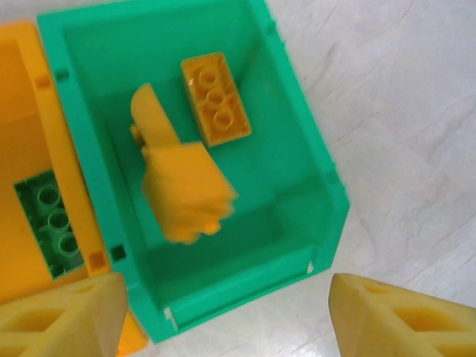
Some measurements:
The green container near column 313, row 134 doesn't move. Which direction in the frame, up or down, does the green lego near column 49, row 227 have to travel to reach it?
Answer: up
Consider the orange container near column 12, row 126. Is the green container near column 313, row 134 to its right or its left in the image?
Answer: right
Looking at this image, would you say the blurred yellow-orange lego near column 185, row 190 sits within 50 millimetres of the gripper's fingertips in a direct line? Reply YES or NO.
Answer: NO
